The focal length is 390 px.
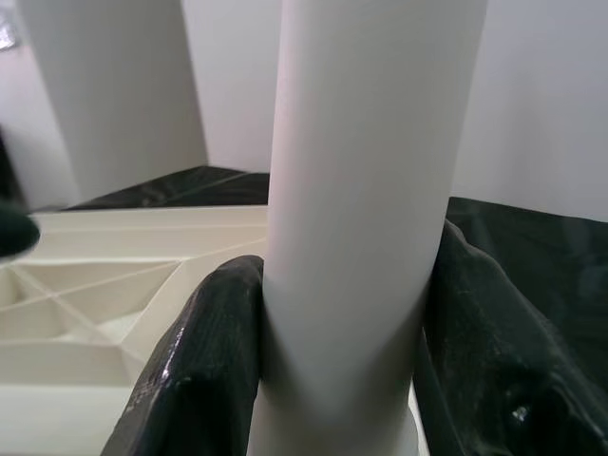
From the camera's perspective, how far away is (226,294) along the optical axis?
7.1 cm

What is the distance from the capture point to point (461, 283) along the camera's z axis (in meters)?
0.068

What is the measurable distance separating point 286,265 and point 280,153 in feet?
0.069

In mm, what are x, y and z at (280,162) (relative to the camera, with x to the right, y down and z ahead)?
(-5, -11, 72)

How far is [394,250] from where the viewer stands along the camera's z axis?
67 mm

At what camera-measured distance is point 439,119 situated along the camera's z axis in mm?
64

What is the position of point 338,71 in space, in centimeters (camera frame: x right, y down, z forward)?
(0.5, -2.5, 6.2)

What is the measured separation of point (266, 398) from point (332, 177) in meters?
0.048

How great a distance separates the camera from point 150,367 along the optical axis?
6.1 centimetres

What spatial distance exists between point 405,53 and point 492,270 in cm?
4.1

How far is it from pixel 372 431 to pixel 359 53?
7.2 cm

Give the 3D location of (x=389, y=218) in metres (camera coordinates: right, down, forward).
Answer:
(0.014, -0.001, 0.066)

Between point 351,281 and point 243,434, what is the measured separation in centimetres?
3.2

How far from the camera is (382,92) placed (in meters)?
0.061

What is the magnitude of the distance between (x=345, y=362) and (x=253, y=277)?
24mm

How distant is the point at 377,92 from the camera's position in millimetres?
61

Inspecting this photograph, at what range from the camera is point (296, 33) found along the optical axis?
66 mm

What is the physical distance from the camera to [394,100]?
0.062 meters
